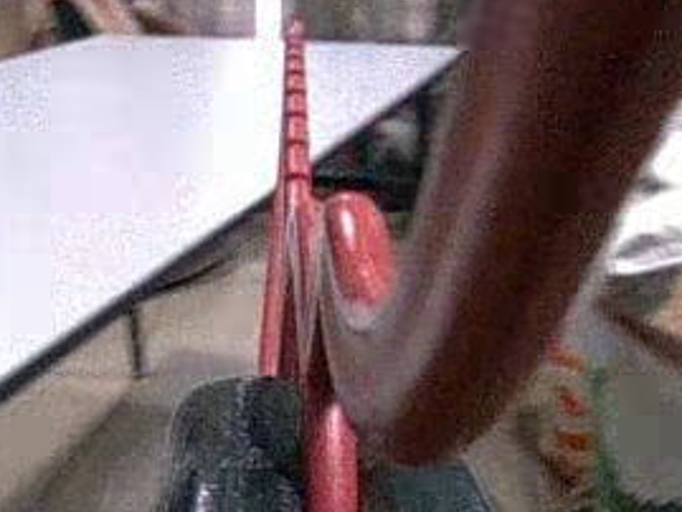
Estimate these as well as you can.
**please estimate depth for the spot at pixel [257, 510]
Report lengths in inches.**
3 inches from the camera.

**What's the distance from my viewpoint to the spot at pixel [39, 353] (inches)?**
23 inches, roughly.

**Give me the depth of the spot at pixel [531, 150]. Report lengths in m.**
Around 0.06 meters.

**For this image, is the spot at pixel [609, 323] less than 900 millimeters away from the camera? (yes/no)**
yes

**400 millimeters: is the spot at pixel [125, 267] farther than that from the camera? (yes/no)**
yes

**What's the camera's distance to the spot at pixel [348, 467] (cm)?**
Around 8 centimeters.

